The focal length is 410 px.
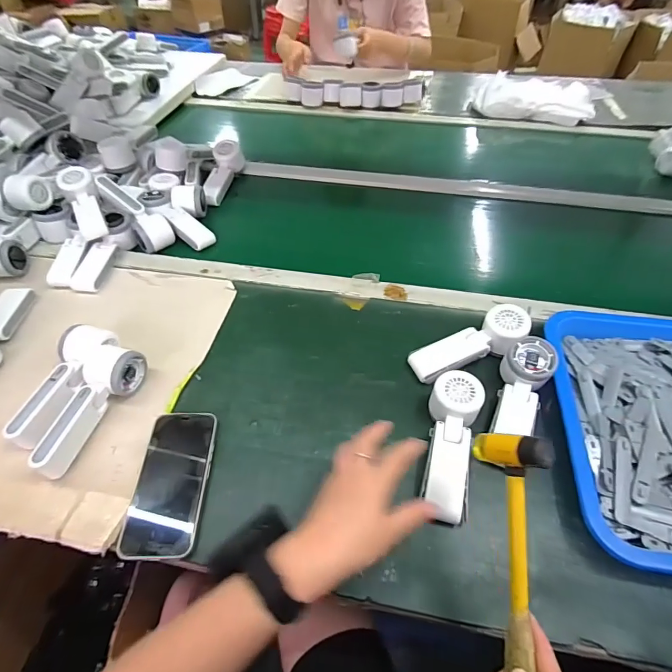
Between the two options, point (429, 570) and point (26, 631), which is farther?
point (26, 631)

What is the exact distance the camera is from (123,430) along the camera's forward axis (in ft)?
1.658

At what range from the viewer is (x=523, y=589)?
1.006ft

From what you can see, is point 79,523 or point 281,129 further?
point 281,129

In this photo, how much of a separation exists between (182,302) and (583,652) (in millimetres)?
639

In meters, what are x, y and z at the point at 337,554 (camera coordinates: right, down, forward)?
(0.001, 0.173, 0.321)

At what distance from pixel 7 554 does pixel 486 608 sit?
2.717 ft

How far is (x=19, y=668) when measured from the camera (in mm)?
797

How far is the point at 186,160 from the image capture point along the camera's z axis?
0.851m

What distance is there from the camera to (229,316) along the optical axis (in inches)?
24.61

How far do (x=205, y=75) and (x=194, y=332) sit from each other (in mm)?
1096

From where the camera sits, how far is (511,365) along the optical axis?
51.1cm

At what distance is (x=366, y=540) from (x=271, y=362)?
29.5 cm

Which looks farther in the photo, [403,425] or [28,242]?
[28,242]

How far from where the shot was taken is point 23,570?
0.789 m

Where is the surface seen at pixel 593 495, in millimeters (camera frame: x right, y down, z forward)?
(262, 162, 413)

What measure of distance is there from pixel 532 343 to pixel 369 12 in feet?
4.465

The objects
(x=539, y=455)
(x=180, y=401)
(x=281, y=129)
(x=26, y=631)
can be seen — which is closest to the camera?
(x=539, y=455)

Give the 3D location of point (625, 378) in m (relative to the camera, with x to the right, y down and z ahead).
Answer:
(0.357, 0.052, 0.502)

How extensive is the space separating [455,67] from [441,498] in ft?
8.361

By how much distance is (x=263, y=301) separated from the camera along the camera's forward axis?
0.646 metres

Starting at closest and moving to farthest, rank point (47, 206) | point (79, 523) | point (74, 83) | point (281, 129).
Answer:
1. point (79, 523)
2. point (47, 206)
3. point (74, 83)
4. point (281, 129)

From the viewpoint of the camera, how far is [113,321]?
2.030ft
